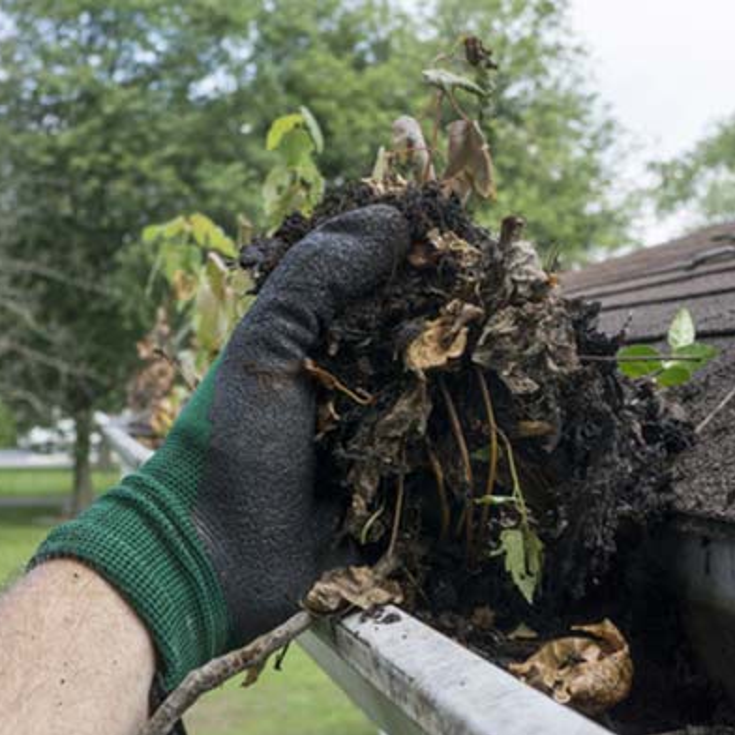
The clump of wet leaves at pixel [480, 415] sits 580 mm from the camera.
From the viewpoint of this photo, the green glove cuff at pixel [156, 552] is 573 mm away.
The depth of the surface at [426, 469] is 584 mm.
distance from the surface at [426, 469] to the green glove cuff at pixel [156, 552] is roughly 108 mm
